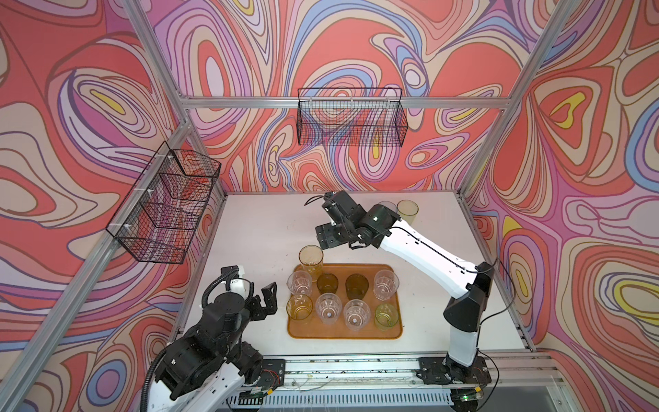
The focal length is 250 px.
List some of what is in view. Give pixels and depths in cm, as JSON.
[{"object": "yellow tall glass", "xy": [310, 256], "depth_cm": 84.1}, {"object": "brown plastic tray", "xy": [354, 308], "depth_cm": 82.3}, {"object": "yellow short plastic glass", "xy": [299, 307], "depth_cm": 87.0}, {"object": "brown tall glass", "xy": [356, 285], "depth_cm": 85.6}, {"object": "brown short glass front", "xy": [326, 282], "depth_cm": 85.8}, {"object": "clear faceted glass front", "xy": [328, 306], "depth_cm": 87.0}]
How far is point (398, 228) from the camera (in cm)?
48.5
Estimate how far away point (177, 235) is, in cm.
76.5
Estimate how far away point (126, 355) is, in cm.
68.0
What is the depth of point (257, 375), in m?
0.682
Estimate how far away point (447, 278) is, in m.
0.472
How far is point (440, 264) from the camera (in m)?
0.479
